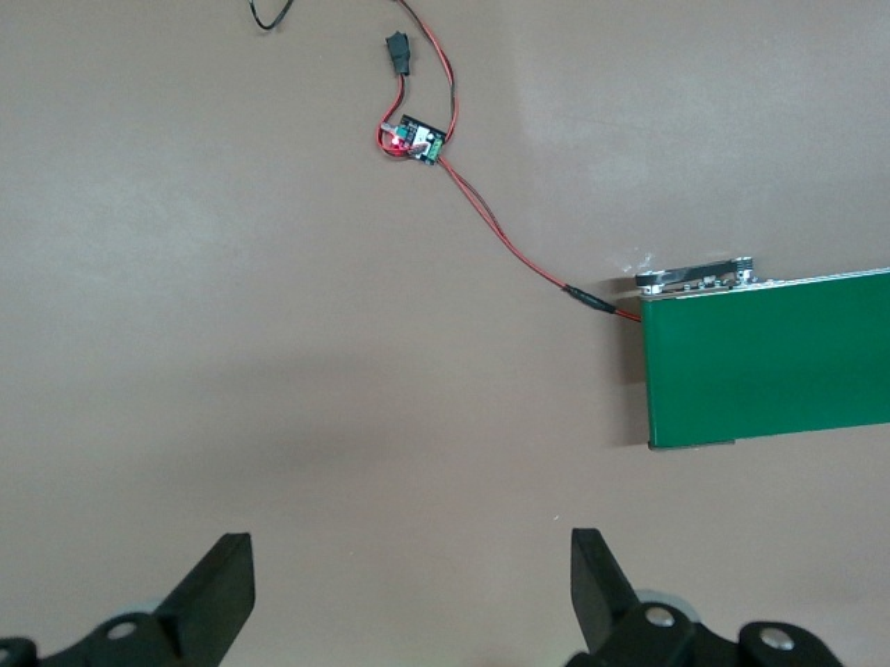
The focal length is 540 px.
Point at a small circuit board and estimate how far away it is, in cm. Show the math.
Location: (419, 138)
Edges: (395, 129), (440, 150)
Apparent span = sqrt((440 - 395)^2 + (150 - 129)^2) = 50 px
True span ≈ 5.1 cm
Depth = focal length * true span / apparent span = 540 * 5.1 / 50 = 55.1 cm
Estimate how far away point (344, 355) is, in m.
0.602
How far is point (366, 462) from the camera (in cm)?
62.3
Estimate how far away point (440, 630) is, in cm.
65.9
